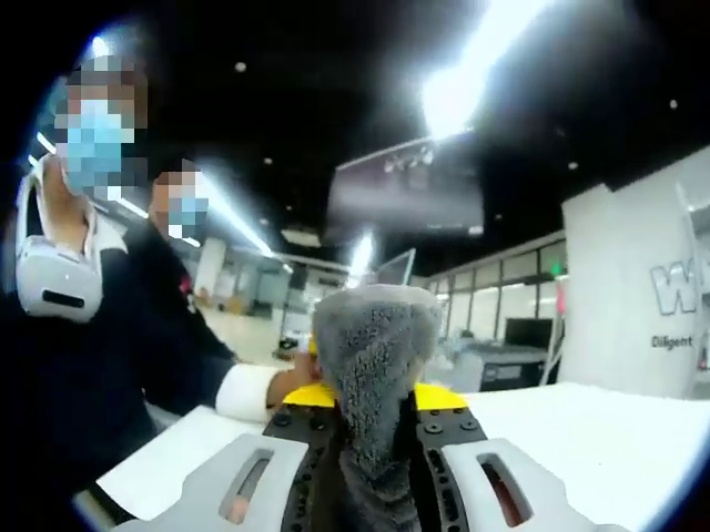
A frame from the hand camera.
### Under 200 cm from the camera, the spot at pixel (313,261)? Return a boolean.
false

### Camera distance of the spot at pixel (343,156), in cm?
235.7 cm

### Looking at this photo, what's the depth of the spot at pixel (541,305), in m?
2.943 m

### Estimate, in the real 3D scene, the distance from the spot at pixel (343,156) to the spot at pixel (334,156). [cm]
10.7 cm

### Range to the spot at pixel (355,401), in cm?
8.3 cm

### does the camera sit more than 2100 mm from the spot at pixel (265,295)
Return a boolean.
true

